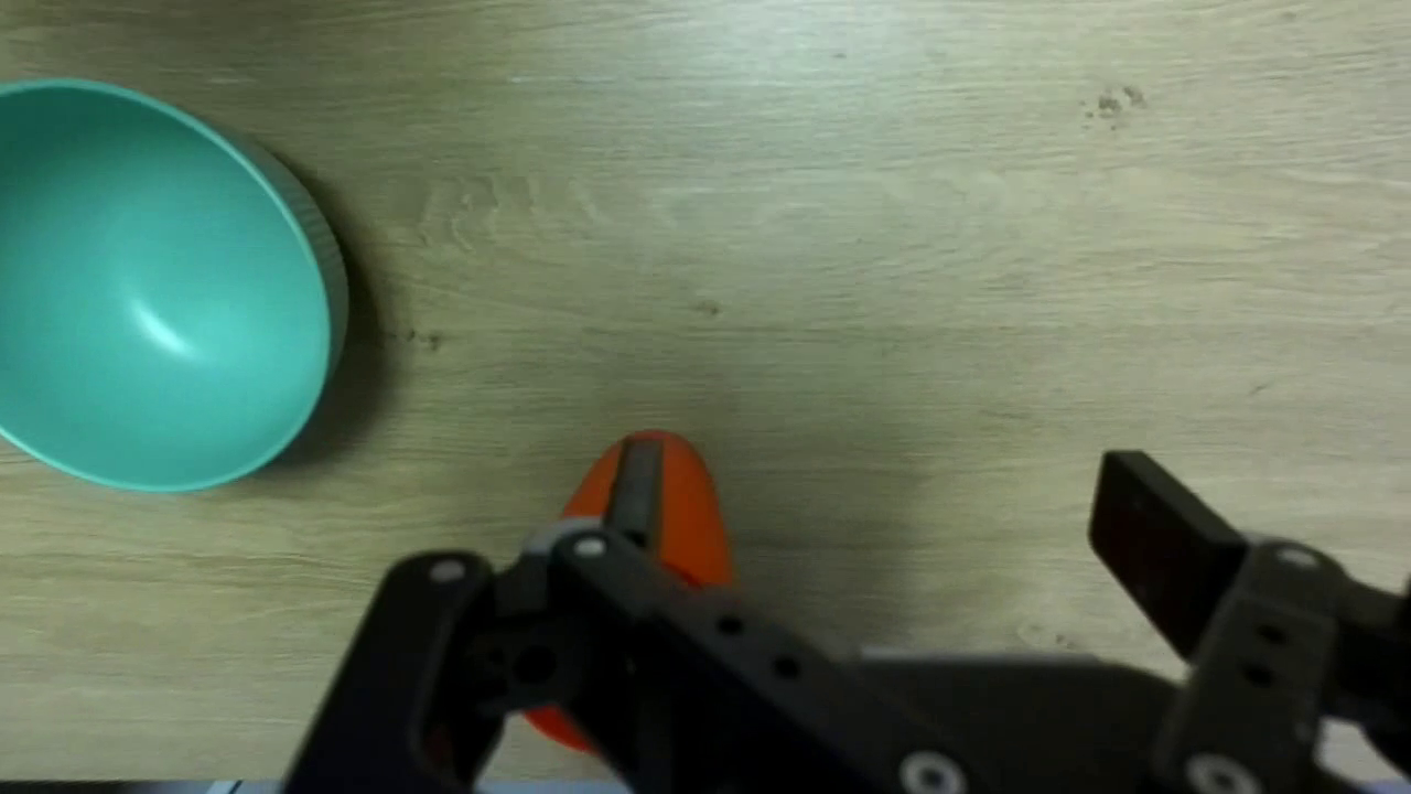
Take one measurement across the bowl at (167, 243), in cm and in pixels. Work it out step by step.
Real size ~ 14.5 cm
Edges: (174, 107), (174, 492)
Apparent size = 492 - 107 = 385 px
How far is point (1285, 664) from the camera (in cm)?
8.6
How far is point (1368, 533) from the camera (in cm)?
39.0
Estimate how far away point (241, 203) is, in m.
0.33
